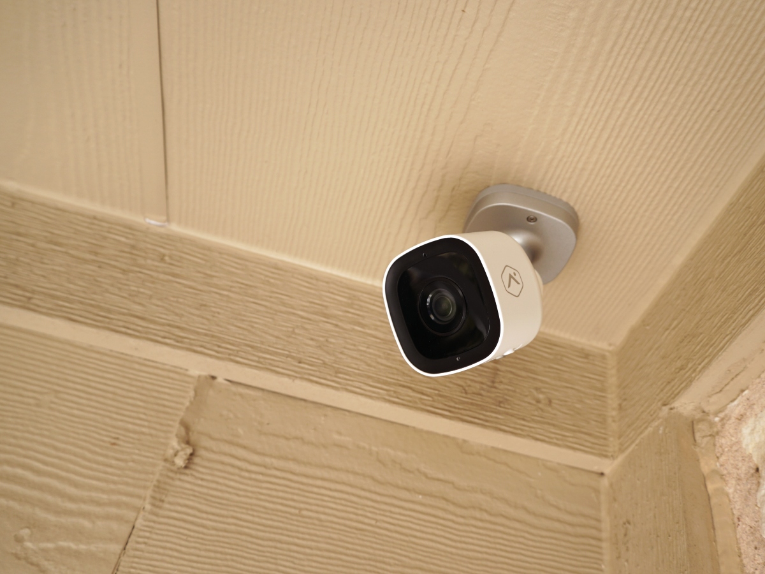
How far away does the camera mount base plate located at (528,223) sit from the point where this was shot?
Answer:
Looks like 0.404 m.
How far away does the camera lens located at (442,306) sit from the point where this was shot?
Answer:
Looks like 0.344 m.
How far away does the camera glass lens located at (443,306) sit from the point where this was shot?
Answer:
Looks like 0.344 m.
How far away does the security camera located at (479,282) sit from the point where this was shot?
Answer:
Looks like 0.331 m.
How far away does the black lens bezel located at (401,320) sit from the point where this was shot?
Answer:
Looks like 0.348 m.
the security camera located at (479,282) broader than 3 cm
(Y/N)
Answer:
Y.
